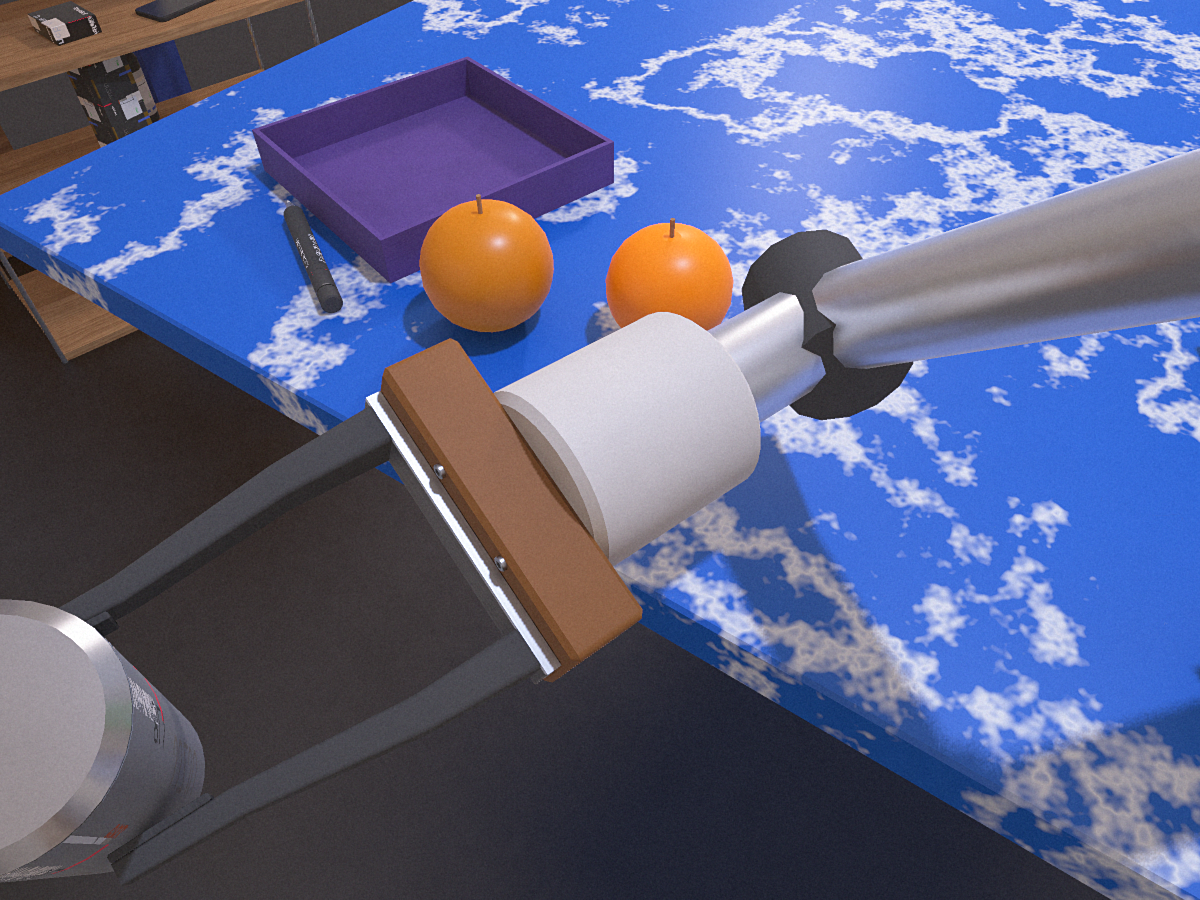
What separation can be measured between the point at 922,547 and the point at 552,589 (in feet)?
0.68

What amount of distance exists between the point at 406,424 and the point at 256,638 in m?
1.05

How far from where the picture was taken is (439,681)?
0.827 ft

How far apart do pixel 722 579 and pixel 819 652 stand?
51 mm

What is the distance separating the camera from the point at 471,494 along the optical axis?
0.869 ft

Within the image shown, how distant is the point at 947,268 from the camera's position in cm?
26.8

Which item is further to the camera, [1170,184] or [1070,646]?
[1070,646]

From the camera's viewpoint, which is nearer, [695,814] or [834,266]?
[834,266]

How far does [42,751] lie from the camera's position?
0.17 m

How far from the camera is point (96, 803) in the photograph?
0.564 ft

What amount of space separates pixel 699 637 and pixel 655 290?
0.567ft

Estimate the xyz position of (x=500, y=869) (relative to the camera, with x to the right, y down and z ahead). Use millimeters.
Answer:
(-112, 472, 1000)

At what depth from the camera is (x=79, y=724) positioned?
173 mm

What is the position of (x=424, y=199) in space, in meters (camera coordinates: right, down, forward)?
(-0.116, -0.166, 0.589)

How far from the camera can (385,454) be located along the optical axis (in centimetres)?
28.4

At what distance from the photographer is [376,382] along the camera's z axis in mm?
472

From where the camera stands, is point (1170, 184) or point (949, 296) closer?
point (1170, 184)

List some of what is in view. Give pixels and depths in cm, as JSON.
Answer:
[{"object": "tray", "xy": [430, 158], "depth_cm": 62.6}, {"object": "marker", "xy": [312, 259], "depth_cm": 52.8}]
